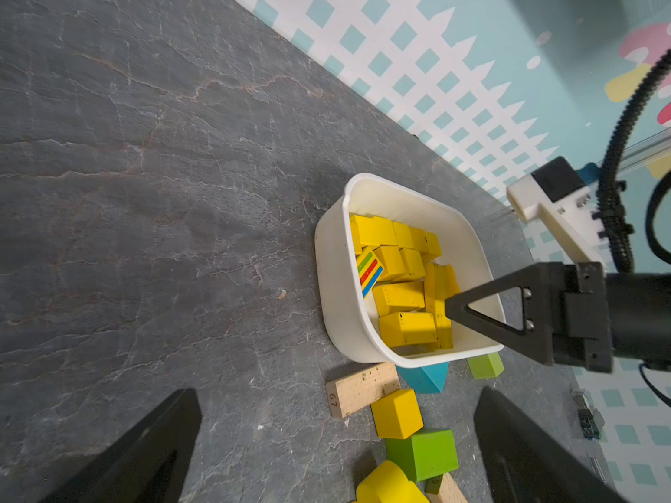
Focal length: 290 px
What is the depth value of the spot at pixel x=550, y=96?
A: 18.9 cm
B: 53.8 cm
C: 90.7 cm
D: 31.9 cm
B
What depth would a depth sensor at the camera report for the spot at pixel x=220, y=93?
A: 60.0 cm
B: 27.8 cm
C: 129.7 cm
B
Tell me how far into the scene the spot at pixel x=468, y=112 sits, measured from the camera.
A: 28.6 cm
B: 55.7 cm
B
If you stretched a string from the spot at pixel x=116, y=471 straight to the spot at pixel x=453, y=311, how long would it be?
A: 23.7 cm
B: 13.2 cm
C: 7.3 cm
A
Estimate the true distance between the spot at pixel x=220, y=93 and the spot at pixel x=72, y=132.
A: 25.5 cm
B: 13.1 cm
B
depth of the spot at pixel x=453, y=311
A: 15.4 cm
B: 9.6 cm
C: 24.9 cm
D: 40.1 cm
C
Which is closer to the camera if you compare the spot at pixel x=596, y=221 and the spot at pixel x=72, y=132?
A: the spot at pixel x=596, y=221
B: the spot at pixel x=72, y=132
B
what is distance of the spot at pixel x=116, y=471 to the camera
A: 6.4 cm
B: 3.6 cm
A
